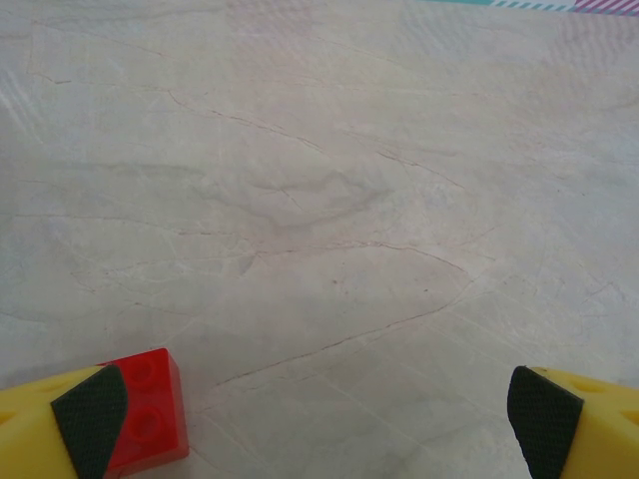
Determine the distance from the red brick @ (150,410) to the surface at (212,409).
The surface at (212,409) lies at a distance from the red brick @ (150,410) of about 2.5 cm.
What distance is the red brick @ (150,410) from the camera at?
The estimated depth of the red brick @ (150,410) from the camera is 11.8 cm.
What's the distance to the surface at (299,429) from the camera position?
The surface at (299,429) sits 13.5 cm from the camera.
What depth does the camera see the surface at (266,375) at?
The camera depth at the surface at (266,375) is 14.5 cm.
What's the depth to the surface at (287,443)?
The surface at (287,443) lies at roughly 13.2 cm from the camera.
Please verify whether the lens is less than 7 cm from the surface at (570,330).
nope
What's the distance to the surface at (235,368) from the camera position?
The distance between the camera and the surface at (235,368) comes out to 14.6 cm.
